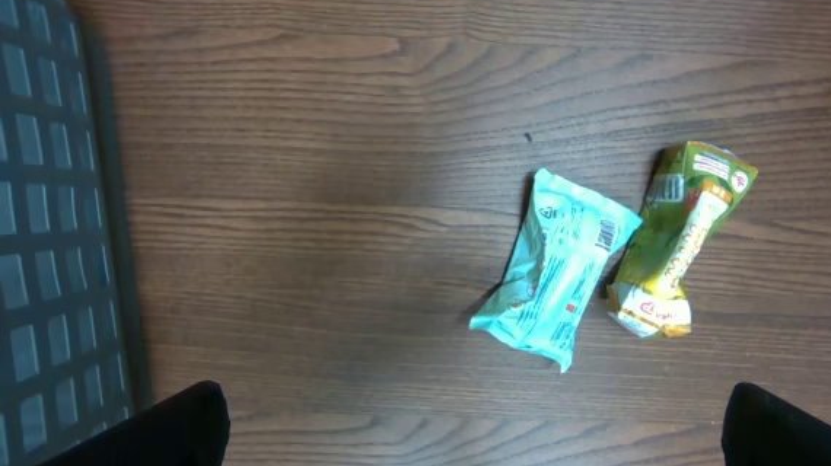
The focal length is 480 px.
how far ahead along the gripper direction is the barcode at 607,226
0.231 m.
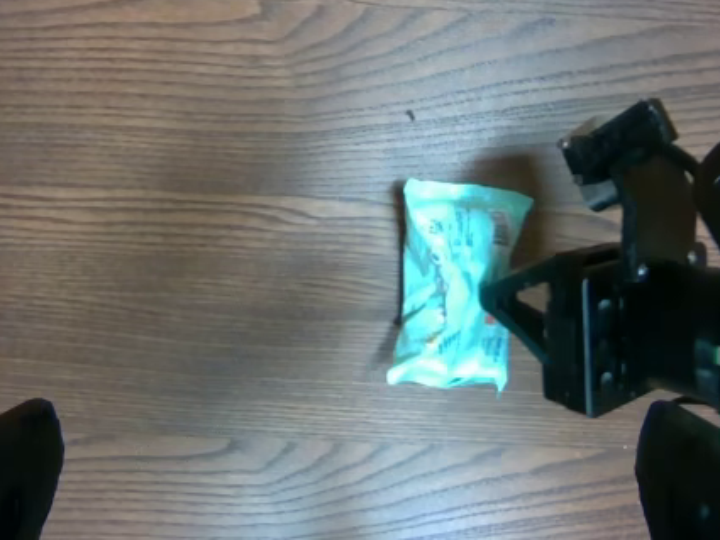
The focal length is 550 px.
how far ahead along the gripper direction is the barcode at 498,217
0.236 m.
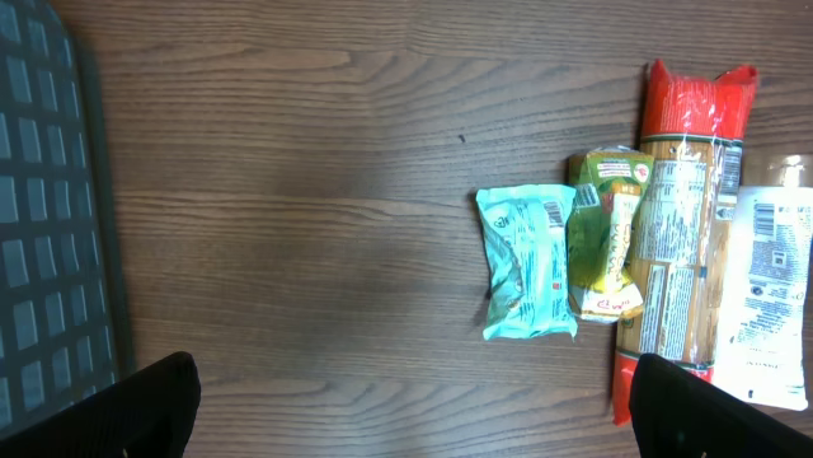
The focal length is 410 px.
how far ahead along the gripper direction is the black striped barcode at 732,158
0.247 m.
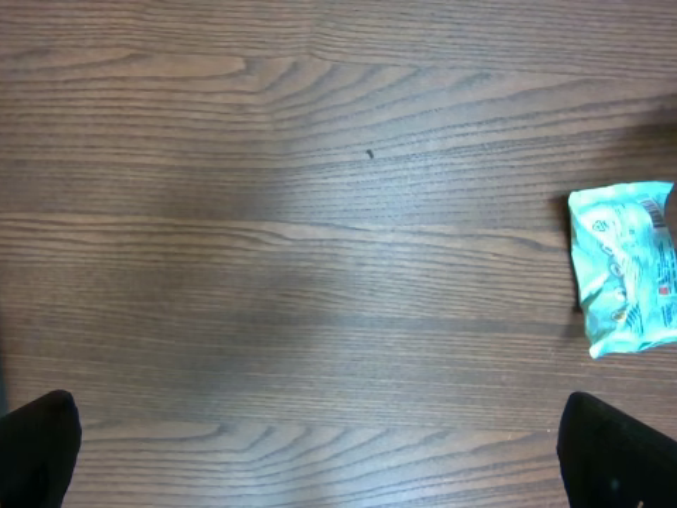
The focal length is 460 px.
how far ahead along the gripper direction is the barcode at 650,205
0.242 m.
